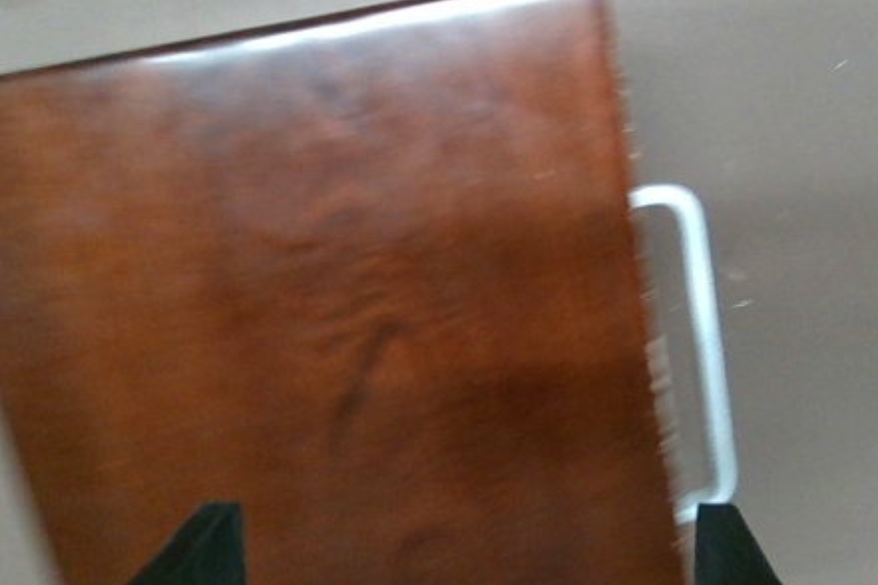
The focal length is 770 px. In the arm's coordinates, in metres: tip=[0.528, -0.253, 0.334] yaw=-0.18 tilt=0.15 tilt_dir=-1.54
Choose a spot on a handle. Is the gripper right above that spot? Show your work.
Handle: at (679, 199)
Spot straight below the gripper: (477, 323)
Error right in the image ≈ 0.128 m
Error up in the image ≈ 0.008 m
Image right, in the arm's axes = (cos(yaw), sin(yaw)) = (cos(-0.18), sin(-0.18)) = (0.984, -0.179)
Image up, in the arm's axes = (-sin(yaw), cos(yaw)) = (0.179, 0.984)
Move = error right × image right + error up × image up = 0.128 × (0.984, -0.179) + 0.008 × (0.179, 0.984) = (0.127, -0.015) m
Goal = tip + move = (0.528, -0.253) + (0.127, -0.015) = (0.655, -0.268) m
Distance to move = √(0.127² + (-0.015)²) = 0.128 m
Lined up (within 0.02 m)? 0.128 ≥ 0.02, so no
